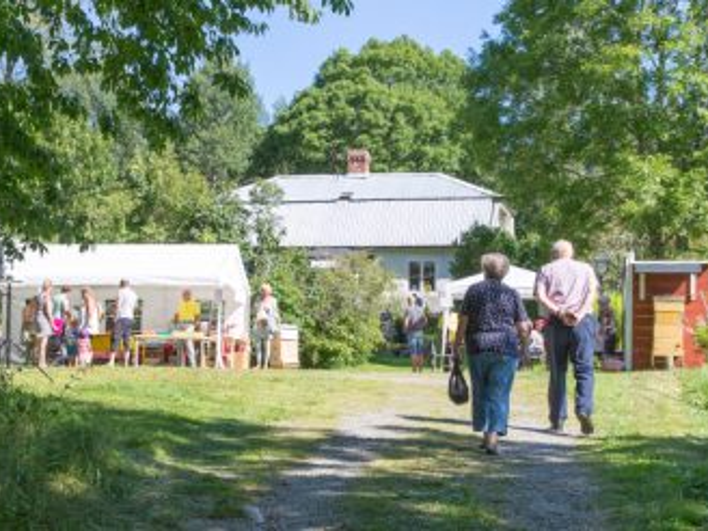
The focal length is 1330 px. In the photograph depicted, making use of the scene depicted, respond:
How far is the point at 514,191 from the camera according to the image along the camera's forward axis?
32160mm

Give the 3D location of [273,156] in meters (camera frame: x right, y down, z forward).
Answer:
(-4.26, -5.73, 69.56)

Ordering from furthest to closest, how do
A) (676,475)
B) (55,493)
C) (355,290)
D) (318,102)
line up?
(318,102)
(355,290)
(676,475)
(55,493)

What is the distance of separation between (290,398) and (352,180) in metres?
47.2

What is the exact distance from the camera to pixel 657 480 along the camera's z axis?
773 centimetres

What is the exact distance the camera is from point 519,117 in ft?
103

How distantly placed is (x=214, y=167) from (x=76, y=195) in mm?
60652

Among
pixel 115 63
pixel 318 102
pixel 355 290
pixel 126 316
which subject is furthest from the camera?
pixel 318 102

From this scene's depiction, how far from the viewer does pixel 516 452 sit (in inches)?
364

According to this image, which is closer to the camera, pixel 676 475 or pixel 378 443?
pixel 676 475

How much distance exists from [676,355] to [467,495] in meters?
13.7

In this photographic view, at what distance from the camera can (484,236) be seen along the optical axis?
48.6m

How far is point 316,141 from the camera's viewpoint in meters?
65.9

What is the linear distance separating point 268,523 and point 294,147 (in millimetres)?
61394

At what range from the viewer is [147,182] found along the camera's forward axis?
4335 cm

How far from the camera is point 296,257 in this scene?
35480 mm

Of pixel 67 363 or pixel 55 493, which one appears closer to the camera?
pixel 55 493

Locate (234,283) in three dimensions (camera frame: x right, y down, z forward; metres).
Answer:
(-2.27, 0.35, 25.01)

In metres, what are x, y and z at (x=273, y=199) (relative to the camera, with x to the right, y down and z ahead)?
(-2.45, -1.99, 39.96)

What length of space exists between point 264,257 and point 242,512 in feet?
96.2

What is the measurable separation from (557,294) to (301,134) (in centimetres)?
5716

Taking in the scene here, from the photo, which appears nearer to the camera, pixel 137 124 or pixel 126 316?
pixel 137 124

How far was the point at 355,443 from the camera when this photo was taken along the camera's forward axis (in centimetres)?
963
